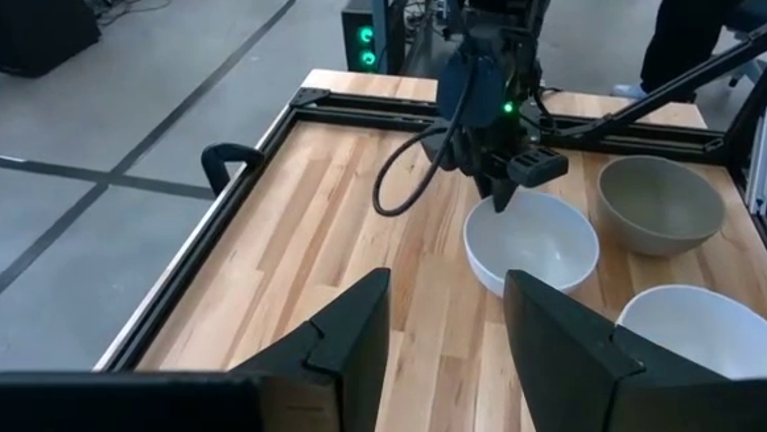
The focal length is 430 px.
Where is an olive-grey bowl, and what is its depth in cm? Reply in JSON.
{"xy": [660, 205], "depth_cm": 57.8}
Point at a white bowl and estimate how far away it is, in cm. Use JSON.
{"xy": [537, 239], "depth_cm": 54.2}
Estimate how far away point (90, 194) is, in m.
1.956
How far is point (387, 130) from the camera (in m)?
0.757
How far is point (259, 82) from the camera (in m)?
2.662
